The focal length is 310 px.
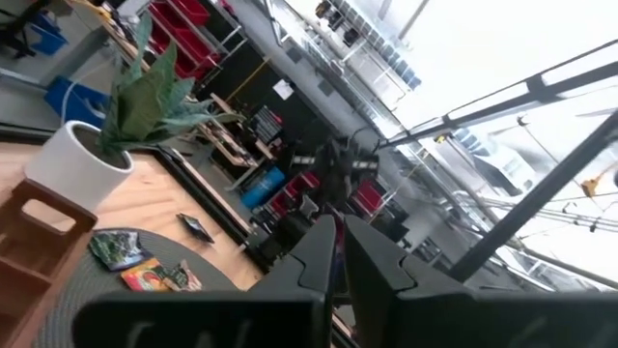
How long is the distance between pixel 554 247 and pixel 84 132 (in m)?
4.99

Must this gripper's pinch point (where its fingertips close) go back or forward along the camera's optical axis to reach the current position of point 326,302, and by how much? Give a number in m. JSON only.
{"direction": "back", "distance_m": 0.053}

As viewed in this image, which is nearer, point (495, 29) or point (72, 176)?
point (72, 176)

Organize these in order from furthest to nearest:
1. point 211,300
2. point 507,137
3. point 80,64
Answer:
point 507,137, point 80,64, point 211,300

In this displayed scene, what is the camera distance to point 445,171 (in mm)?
4598

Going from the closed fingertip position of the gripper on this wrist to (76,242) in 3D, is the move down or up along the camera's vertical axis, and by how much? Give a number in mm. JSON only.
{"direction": "down", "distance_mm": 43}

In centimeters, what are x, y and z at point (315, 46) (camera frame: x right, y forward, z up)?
(5.6, 472.3, 196.7)

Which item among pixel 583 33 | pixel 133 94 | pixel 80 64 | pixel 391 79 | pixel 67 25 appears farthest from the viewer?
pixel 391 79

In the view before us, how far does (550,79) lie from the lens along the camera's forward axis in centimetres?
177.1

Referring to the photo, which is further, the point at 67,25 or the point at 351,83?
the point at 351,83

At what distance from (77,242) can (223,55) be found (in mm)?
4815

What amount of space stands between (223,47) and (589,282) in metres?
5.73

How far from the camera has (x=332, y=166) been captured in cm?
60.8

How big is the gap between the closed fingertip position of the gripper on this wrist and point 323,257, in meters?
0.04

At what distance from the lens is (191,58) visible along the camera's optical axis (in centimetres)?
440.8

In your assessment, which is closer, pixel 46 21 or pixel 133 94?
pixel 133 94

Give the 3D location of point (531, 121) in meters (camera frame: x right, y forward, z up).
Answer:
(2.324, 3.272, 0.587)

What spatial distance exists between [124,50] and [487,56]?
304.9 cm

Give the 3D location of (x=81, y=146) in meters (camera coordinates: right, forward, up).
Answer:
(-0.275, 0.370, 0.036)

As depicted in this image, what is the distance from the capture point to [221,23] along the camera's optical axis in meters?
4.59

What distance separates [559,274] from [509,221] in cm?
455.2

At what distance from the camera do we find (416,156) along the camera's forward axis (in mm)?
4589

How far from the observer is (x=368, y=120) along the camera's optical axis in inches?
187.75

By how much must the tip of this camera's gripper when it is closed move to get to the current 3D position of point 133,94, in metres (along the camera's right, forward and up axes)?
(-0.211, 0.242, 0.113)

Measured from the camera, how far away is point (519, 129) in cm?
345.4

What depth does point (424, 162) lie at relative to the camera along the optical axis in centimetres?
458.4

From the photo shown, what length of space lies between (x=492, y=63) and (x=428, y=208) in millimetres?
2241
